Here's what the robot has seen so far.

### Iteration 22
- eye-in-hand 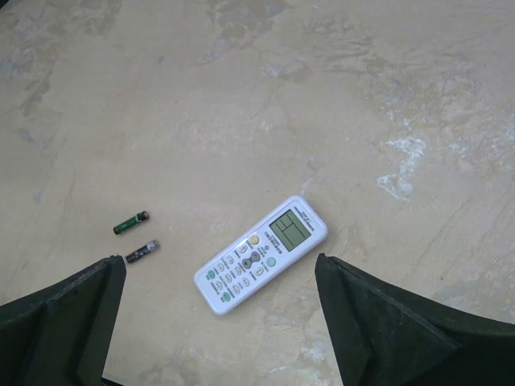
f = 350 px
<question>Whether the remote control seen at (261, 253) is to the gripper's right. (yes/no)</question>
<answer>Yes</answer>

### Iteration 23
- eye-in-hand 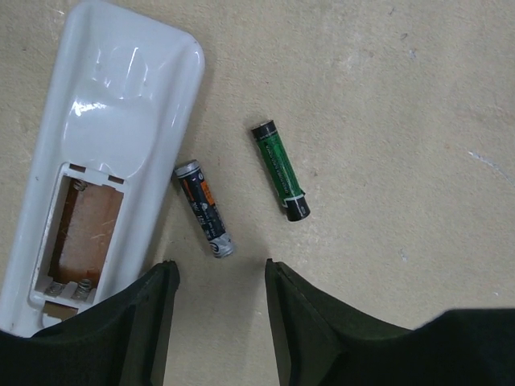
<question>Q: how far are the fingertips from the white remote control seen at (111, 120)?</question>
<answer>7.1 centimetres</answer>

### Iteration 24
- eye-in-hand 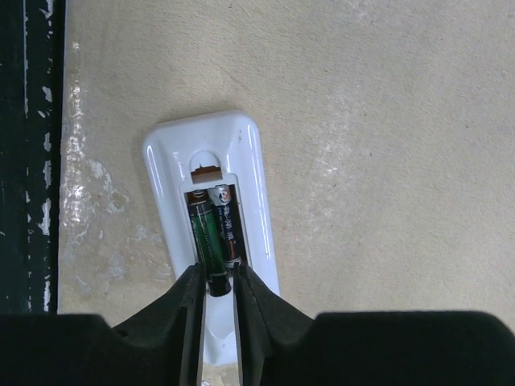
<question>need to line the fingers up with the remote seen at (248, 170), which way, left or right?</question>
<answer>Right</answer>
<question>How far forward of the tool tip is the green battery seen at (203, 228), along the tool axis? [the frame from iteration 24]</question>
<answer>1.1 centimetres</answer>
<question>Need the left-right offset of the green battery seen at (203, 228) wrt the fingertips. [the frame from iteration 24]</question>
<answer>0.7 centimetres to the left</answer>
